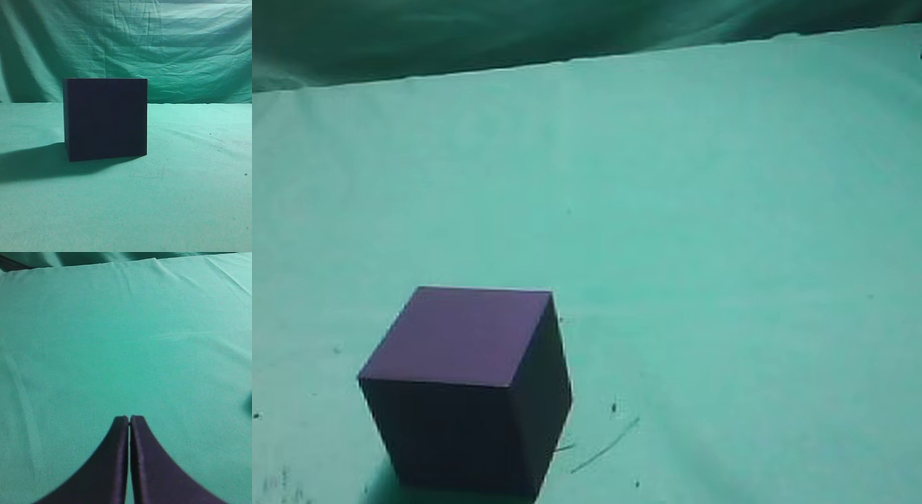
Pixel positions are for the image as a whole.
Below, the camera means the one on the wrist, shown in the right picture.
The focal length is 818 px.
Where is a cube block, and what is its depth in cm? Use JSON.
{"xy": [466, 386], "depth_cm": 27.7}
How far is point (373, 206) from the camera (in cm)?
50.7
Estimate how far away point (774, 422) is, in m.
0.325
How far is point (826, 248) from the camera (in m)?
0.414
